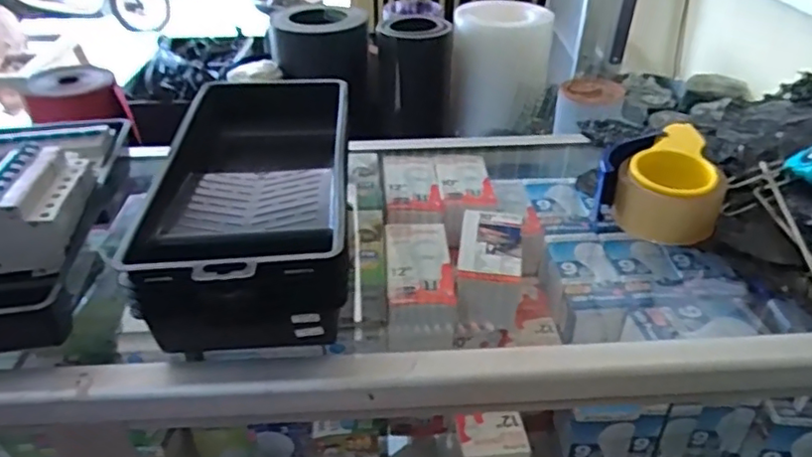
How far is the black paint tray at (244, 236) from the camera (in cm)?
57.1
